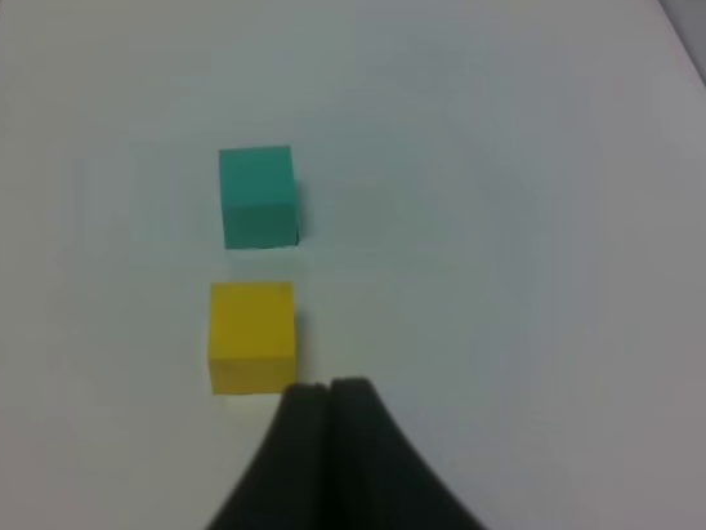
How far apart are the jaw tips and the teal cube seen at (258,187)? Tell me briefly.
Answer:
30.2 cm away.
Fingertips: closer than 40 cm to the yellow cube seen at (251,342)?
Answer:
Yes.
